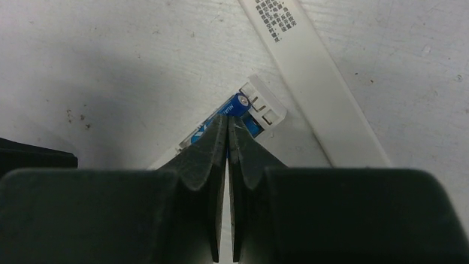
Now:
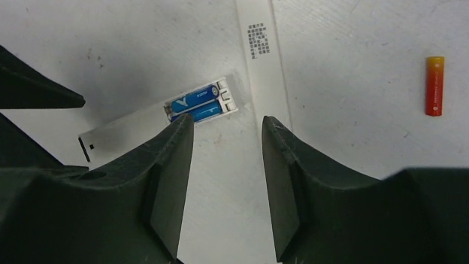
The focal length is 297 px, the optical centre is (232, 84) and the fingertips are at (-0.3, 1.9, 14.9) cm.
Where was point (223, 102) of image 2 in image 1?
[258, 114]
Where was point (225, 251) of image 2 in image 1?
out of view
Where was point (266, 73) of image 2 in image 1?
[301, 54]
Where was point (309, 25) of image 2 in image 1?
out of view
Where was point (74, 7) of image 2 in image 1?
[35, 65]
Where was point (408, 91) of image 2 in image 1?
out of view
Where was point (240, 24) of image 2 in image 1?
[243, 2]
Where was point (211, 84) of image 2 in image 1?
[233, 95]
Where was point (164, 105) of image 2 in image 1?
[180, 148]
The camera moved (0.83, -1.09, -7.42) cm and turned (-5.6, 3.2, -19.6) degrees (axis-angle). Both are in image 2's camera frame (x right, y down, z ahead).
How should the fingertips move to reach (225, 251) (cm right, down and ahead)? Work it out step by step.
Match in image 1: out of view, so can't triangulate
Depth ≈ 27.3 cm
Right of the camera ≈ -0.7 cm
Down from the camera ≈ 15.5 cm
From the fingertips = (right, down, depth) - fingertips = (-0.7, 15.5, 27.3) - (-0.3, 1.9, 14.9) = (-0.4, 13.6, 12.4) cm
Between the fingers? no
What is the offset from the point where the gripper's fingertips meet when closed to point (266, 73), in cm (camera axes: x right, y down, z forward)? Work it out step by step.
Match in image 1: (301, 54)
Lens distortion: small
With the camera's turn undone = (301, 54) rotated by (5.6, -3.2, 19.6) degrees = (296, 48)
Disparity in x = 296 - 266 = 30 px
Pixels from centre = 296 - 232 = 64 px
Depth = (focal length × move right - pixels from centre × move ahead) / disparity = (297 × 0.83 - 64 × (-7.42)) / 30 = (246.51 - (-474.88)) / 30 = 721.39 / 30 = 24.0 cm
Right of the camera = (x - centre x) × depth / focal length = (266 - 232) × 24.0 / 297 = 2.7 cm
Down from the camera = (y - centre y) × depth / focal length = (73 - 84) × 24.0 / 297 = -0.9 cm
From the fingertips = (right, down, depth) - fingertips = (2.7, -0.9, 24.0) - (-0.3, 1.9, 14.9) = (3.0, -2.8, 9.1) cm
Between the fingers? no
